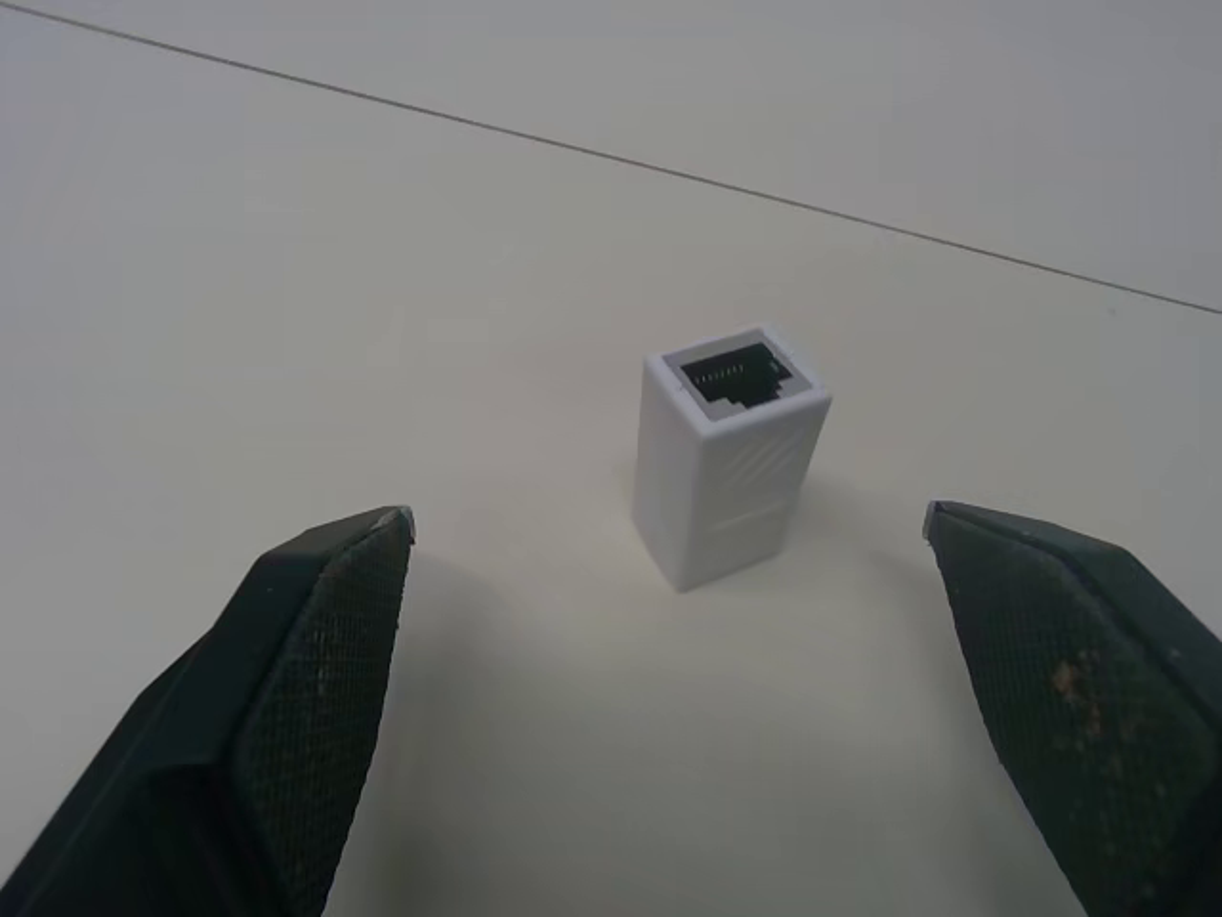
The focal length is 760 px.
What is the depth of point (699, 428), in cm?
9.5
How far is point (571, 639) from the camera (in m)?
0.115
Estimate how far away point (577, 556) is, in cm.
12.5
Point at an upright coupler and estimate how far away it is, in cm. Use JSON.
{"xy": [726, 457], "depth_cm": 9.9}
